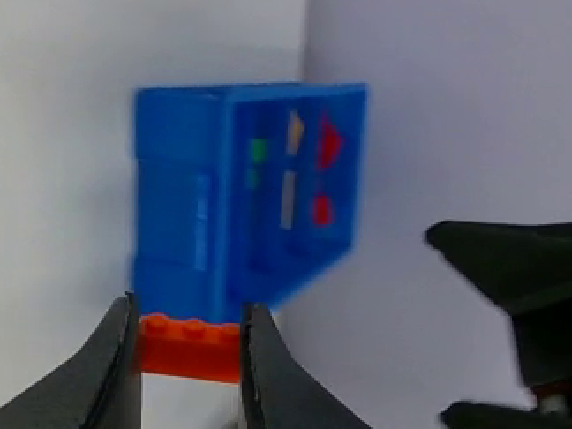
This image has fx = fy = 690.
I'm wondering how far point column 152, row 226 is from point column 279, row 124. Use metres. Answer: Approximately 0.184 metres
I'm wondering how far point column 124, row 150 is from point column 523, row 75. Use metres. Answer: Approximately 0.465 metres
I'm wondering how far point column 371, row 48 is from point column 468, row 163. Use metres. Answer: Approximately 0.174 metres
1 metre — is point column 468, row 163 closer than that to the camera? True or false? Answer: True
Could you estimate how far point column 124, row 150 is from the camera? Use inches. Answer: Approximately 20.4 inches
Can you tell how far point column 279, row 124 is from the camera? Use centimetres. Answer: Approximately 66.6 centimetres
